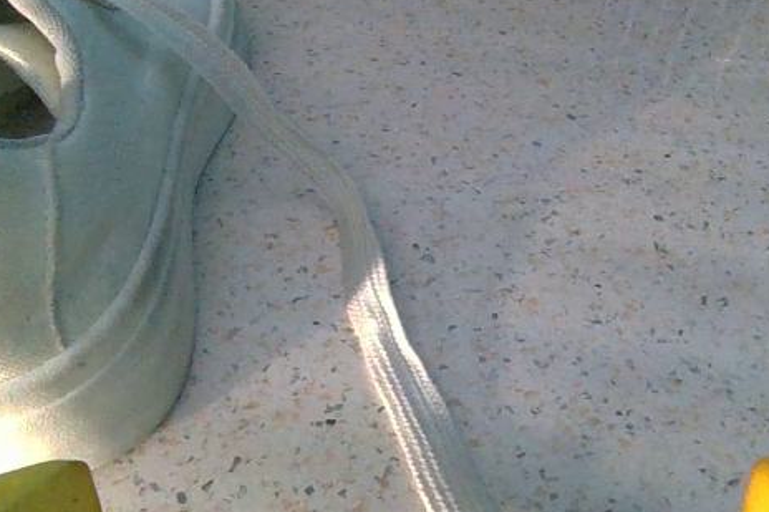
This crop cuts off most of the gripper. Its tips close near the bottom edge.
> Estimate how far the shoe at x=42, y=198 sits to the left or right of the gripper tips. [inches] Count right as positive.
-3.2
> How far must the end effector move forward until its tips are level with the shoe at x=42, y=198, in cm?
6.4
